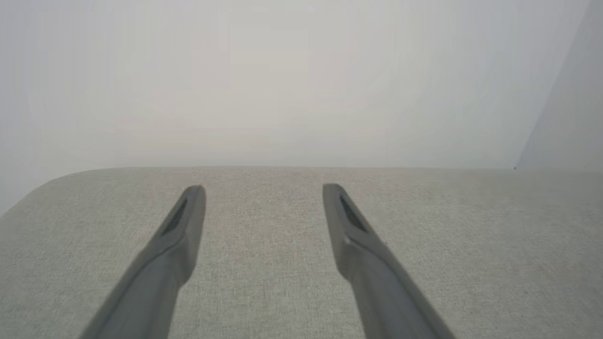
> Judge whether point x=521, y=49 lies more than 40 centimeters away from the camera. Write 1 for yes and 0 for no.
1
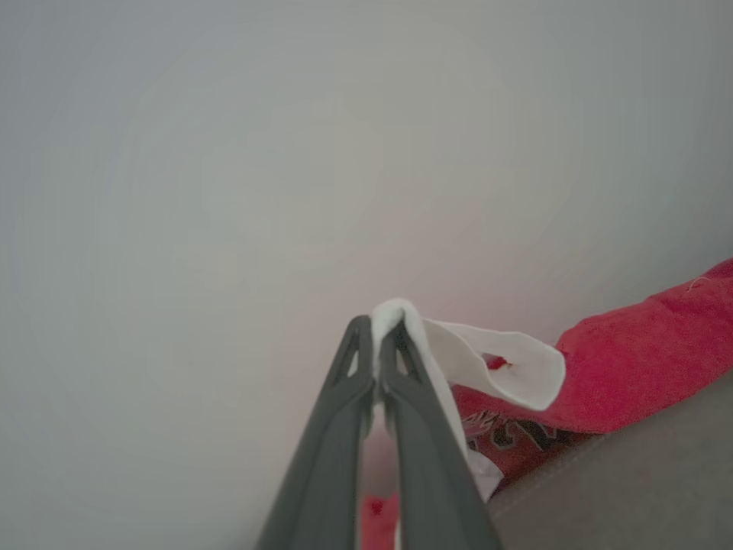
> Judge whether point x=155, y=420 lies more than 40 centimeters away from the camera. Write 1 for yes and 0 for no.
0
